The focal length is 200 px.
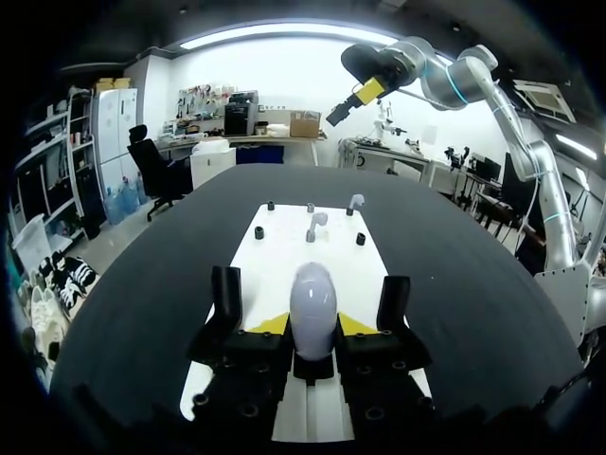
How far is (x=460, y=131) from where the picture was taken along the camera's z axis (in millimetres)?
2422

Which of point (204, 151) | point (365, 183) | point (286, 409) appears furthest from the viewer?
point (204, 151)

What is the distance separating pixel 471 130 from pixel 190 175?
442.6cm

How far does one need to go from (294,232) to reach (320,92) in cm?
293.8

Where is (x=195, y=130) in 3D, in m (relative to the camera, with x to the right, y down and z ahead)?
(-1.962, -1.753, 2.443)

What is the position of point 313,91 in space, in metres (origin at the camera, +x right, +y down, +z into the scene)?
(-0.044, -2.112, 2.303)

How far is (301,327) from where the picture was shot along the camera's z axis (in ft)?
0.298

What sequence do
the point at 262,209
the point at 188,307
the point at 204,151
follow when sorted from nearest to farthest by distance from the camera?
the point at 188,307, the point at 262,209, the point at 204,151

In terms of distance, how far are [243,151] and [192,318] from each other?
2.717m

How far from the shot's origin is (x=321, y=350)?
0.090 meters

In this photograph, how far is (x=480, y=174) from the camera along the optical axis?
6.613 ft

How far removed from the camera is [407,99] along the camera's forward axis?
227.9 cm

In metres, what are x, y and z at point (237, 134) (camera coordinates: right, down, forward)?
(-1.051, -1.380, 2.230)

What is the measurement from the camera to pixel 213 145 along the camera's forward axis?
1.768 meters

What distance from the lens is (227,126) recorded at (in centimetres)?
215.9

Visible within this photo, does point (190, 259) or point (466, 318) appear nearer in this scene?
point (466, 318)

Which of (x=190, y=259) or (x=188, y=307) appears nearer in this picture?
(x=188, y=307)

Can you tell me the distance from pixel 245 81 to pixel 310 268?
10.879ft

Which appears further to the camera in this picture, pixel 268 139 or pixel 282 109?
pixel 282 109

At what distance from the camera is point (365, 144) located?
6.859 feet

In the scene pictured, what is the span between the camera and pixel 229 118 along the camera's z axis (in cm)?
210.0

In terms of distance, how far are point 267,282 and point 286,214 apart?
0.452 ft

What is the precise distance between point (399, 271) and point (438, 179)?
3644 millimetres
